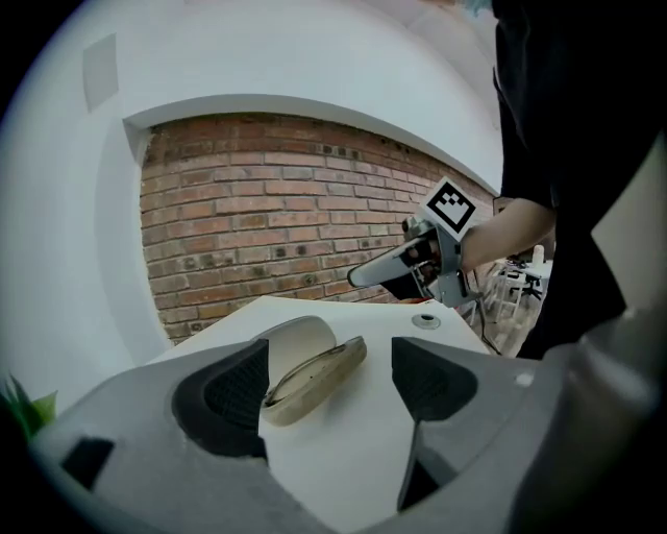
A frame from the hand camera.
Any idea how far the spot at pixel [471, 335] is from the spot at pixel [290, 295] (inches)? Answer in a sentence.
It comes to 22.0 inches.
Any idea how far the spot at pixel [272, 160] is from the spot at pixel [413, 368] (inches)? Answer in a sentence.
It comes to 26.0 inches.
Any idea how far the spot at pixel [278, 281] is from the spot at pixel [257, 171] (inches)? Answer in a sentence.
It comes to 15.9 inches.
